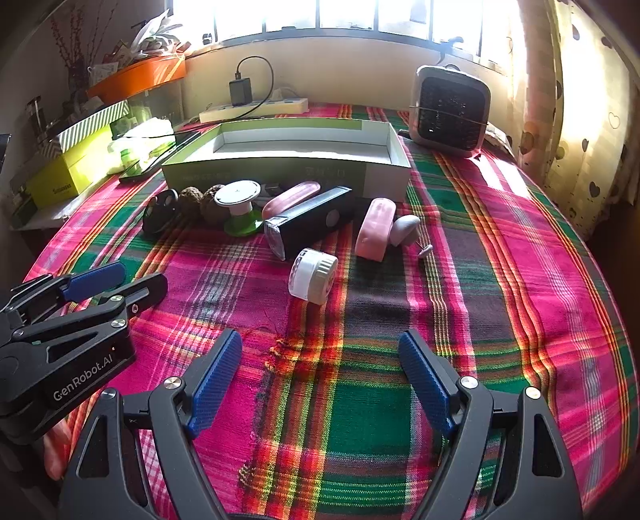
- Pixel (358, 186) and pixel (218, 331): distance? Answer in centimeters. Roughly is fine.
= 16
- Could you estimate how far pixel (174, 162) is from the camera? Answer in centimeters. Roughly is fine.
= 22
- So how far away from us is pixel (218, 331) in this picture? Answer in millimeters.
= 124
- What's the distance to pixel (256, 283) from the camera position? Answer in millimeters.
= 147
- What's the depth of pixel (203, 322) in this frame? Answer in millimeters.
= 128
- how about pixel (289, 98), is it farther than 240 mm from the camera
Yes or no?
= yes
